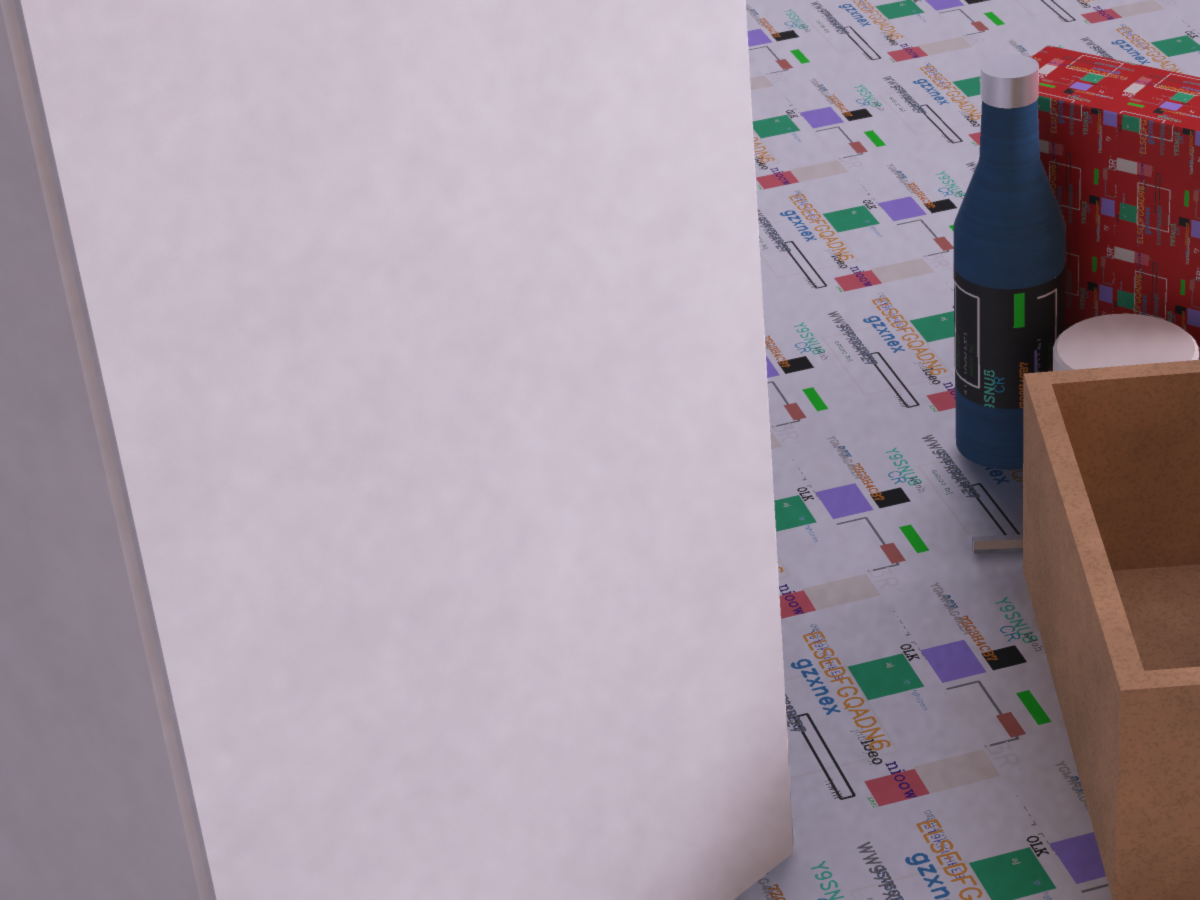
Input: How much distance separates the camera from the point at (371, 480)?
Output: 2.9 ft
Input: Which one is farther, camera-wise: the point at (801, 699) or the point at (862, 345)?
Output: The point at (862, 345)
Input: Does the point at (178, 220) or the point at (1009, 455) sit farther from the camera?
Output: The point at (1009, 455)
